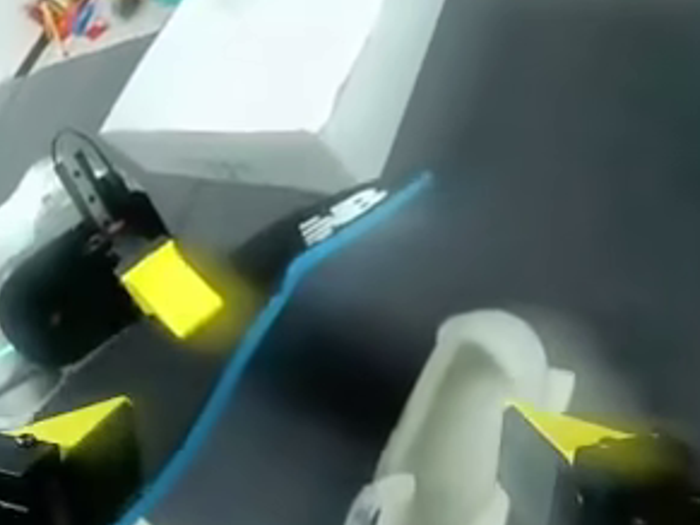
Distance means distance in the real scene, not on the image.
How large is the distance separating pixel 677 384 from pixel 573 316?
9.5cm

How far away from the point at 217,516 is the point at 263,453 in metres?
0.080

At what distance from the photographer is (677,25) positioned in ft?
1.231

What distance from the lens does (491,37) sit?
0.478 meters

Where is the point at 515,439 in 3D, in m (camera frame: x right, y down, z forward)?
(0.037, 0.039, 0.103)

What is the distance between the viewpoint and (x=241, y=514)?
0.409m

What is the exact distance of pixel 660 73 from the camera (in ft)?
1.221

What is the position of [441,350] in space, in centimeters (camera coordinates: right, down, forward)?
(5.4, 5.2, 29.4)

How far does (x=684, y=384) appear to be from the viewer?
0.288 m

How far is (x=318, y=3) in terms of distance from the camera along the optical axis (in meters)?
0.477

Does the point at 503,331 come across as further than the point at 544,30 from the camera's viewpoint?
No

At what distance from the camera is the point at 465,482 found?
0.263 meters

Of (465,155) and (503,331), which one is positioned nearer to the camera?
(503,331)

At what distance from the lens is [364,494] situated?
235mm

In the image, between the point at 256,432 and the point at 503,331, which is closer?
the point at 503,331

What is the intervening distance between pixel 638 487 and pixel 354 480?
340mm

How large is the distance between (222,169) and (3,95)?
1428mm

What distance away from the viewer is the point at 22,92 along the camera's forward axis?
125.3 centimetres

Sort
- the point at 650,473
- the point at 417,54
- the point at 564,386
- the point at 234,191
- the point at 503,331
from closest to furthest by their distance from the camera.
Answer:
the point at 650,473 < the point at 503,331 < the point at 564,386 < the point at 417,54 < the point at 234,191

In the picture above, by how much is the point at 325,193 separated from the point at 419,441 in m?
0.288

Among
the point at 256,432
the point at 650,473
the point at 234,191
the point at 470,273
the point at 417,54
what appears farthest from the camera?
the point at 234,191

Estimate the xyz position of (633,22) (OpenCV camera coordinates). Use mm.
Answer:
(282, -227, 401)

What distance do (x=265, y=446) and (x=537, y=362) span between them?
9.89 inches
